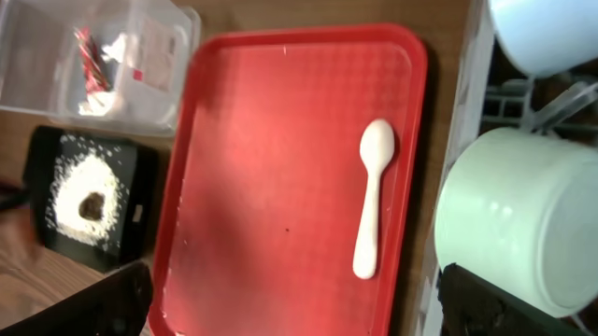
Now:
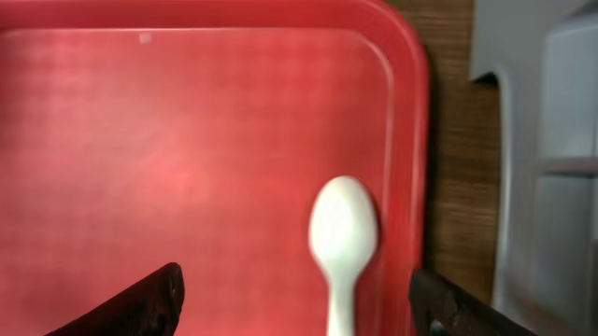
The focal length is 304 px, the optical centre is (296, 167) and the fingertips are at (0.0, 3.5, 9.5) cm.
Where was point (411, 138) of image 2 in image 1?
[415, 97]
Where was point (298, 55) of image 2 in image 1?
[362, 57]
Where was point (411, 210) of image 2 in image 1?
[412, 133]
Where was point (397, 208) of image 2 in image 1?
[407, 133]
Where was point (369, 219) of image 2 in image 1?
[390, 139]
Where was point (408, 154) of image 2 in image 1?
[414, 105]
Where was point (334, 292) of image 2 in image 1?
[369, 178]
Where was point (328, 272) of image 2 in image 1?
[367, 167]
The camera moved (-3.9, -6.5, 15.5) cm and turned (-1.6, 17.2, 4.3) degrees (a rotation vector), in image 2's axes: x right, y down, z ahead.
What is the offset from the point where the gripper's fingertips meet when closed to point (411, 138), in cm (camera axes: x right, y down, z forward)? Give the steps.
In image 1: (415, 97)
Lens distortion: small
With the camera's turn undone = (415, 97) rotated by (1.6, -17.2, -4.3) degrees = (313, 88)
Parallax in x = 313 - 411 = -98 px
Pixels from centre = 313 - 296 = 17 px
Depth = (focal length * move right - pixels from centre * move ahead) / parallax = (304 * (-3.9) - 17 * 15.5) / (-98) = (-1185.6 - 263.5) / (-98) = -1449.1 / (-98) = 14.8 cm
Right of the camera = (x - centre x) * depth / focal length = (411 - 296) * 14.8 / 304 = 5.6 cm
Down from the camera = (y - centre y) * depth / focal length = (138 - 167) * 14.8 / 304 = -1.4 cm
From the fingertips = (right, down, depth) - fingertips = (5.6, -1.4, 14.8) - (0.0, 3.5, 9.5) = (5.6, -4.9, 5.3) cm
Between the fingers? no
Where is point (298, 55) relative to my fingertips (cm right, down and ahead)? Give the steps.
In image 1: (362, 57)
Lens distortion: small
With the camera's turn undone = (362, 57) rotated by (1.6, -17.2, -4.3) degrees = (261, 48)
Parallax in x = 261 - 298 = -37 px
Pixels from centre = 261 - 296 = -35 px
Depth = (focal length * move right - pixels from centre * move ahead) / parallax = (304 * (-3.9) - (-35) * 15.5) / (-37) = (-1185.6 - (-542.5)) / (-37) = -643.1 / (-37) = 17.4 cm
Right of the camera = (x - centre x) * depth / focal length = (298 - 296) * 17.4 / 304 = 0.1 cm
Down from the camera = (y - centre y) * depth / focal length = (55 - 167) * 17.4 / 304 = -6.4 cm
From the fingertips = (right, down, depth) - fingertips = (0.1, -6.4, 17.4) - (0.0, 3.5, 9.5) = (0.1, -9.9, 7.9) cm
Between the fingers? no
